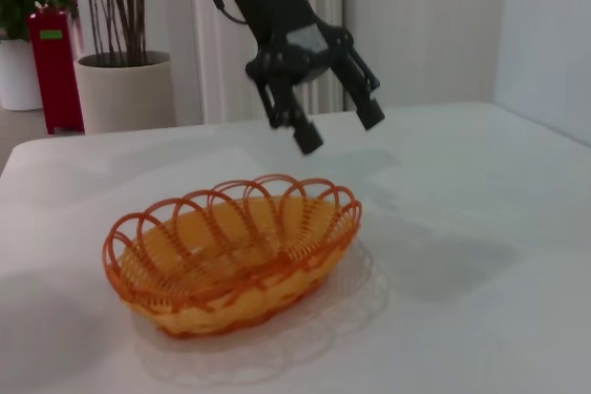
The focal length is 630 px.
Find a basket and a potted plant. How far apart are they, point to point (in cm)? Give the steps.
Basket: pixel (208, 263), depth ≈ 43.8 cm
Potted plant: pixel (124, 81), depth ≈ 197.8 cm
Offset in the image plane ≈ 68.6 cm
Depth offset = 197.8 − 43.8 = 154.0 cm
Total distance = √(offset in the image plane² + depth offset²) = √(68.6² + 154.0²) = 168.6 cm
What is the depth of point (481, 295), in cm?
40.3
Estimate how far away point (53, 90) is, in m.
2.71
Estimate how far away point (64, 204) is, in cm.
54.7
